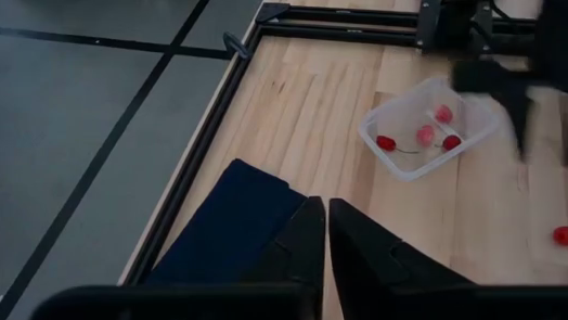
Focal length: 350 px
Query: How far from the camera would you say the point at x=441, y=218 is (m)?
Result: 0.473 metres
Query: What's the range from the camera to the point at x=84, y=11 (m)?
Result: 2.551 metres
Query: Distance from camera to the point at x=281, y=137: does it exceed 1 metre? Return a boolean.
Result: False
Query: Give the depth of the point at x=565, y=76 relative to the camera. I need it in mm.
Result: 291 millimetres
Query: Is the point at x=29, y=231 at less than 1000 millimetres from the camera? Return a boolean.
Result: False
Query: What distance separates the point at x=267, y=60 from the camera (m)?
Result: 0.695 metres
